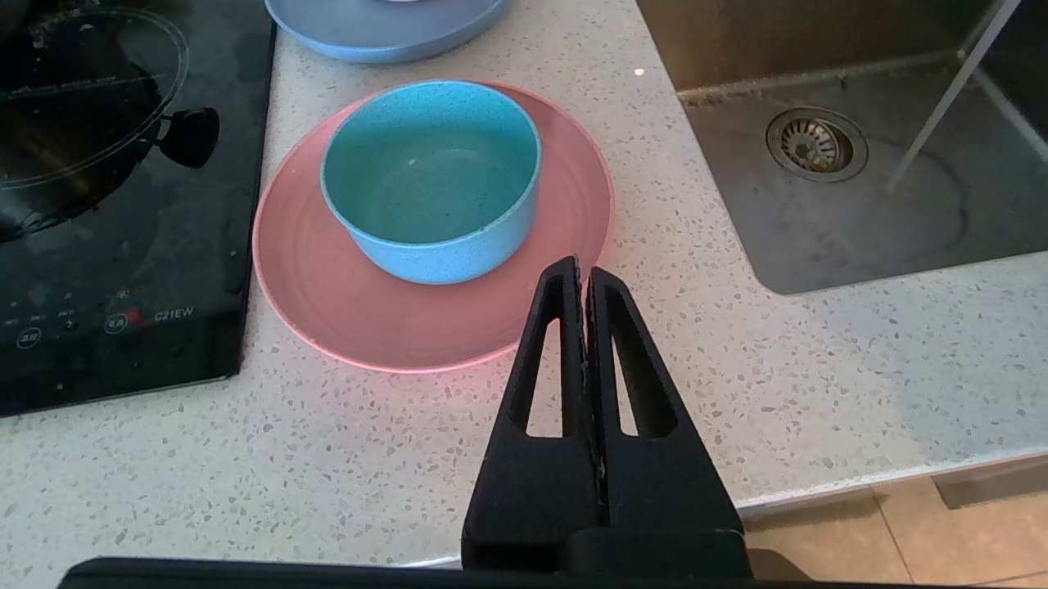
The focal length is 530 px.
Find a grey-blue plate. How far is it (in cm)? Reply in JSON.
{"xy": [365, 31], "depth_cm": 34.4}
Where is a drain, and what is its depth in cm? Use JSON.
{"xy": [816, 141], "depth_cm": 56.0}
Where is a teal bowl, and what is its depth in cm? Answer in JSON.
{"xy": [431, 164], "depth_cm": 27.3}
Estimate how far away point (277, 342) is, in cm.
25.0
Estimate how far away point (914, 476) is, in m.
0.217
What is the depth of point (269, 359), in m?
0.246
